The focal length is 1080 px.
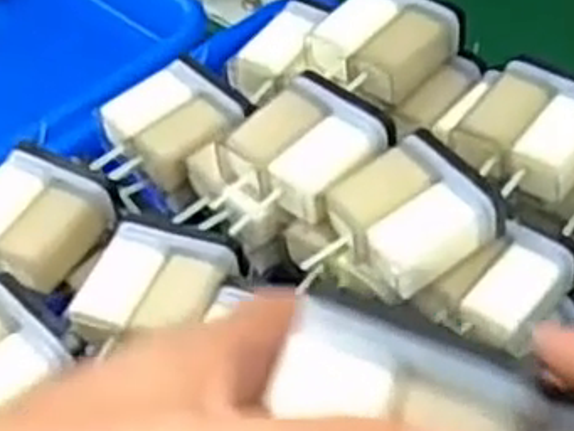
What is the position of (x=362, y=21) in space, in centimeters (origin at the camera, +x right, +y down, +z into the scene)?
(3.1, -8.0, 44.3)

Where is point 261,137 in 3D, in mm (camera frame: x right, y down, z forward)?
(-9, -29, 404)

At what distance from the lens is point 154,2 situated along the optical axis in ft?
1.92

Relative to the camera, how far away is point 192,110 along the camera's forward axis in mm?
450

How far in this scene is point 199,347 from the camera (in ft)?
0.74

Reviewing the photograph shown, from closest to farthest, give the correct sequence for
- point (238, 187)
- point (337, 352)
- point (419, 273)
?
point (337, 352)
point (419, 273)
point (238, 187)

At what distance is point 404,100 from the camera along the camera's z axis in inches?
17.13

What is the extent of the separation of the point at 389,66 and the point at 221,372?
0.751ft

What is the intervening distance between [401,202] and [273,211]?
0.05 metres

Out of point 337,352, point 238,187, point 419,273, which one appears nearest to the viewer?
point 337,352

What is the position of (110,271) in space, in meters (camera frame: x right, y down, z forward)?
(-0.063, 0.020, 0.394)

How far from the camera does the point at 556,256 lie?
38.1 centimetres

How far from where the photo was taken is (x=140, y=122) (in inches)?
17.53

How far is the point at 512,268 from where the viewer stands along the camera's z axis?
380mm

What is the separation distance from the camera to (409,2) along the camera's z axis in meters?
0.45

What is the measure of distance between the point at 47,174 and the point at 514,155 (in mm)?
179

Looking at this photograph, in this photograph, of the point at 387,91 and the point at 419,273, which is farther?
the point at 387,91

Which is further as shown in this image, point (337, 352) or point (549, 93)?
point (549, 93)

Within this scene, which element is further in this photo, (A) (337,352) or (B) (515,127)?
(B) (515,127)

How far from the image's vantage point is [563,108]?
0.40m

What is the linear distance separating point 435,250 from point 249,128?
8.7 cm

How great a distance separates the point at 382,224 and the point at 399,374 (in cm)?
16.5

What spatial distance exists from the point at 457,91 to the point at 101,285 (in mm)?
165
